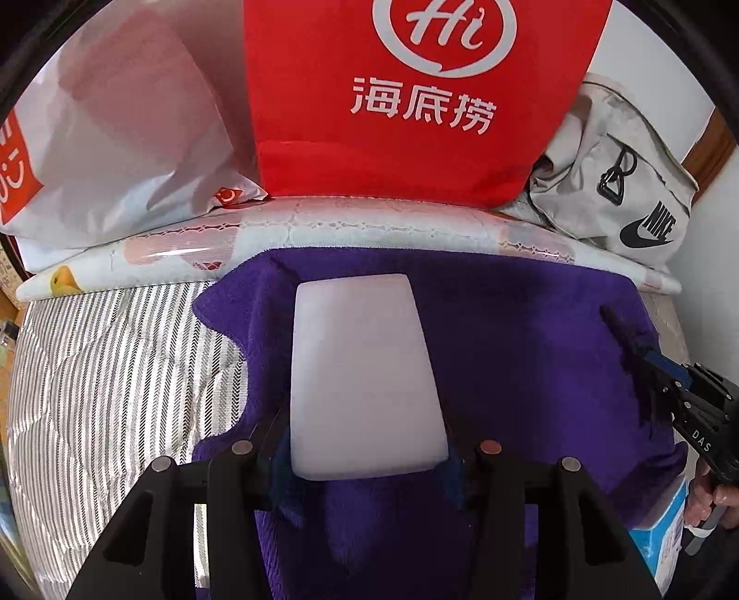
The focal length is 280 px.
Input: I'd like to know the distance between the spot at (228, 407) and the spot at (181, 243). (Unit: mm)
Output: Approx. 99 mm
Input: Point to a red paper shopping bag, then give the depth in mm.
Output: (415, 101), 138 mm
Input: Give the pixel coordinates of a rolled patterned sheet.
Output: (323, 226)
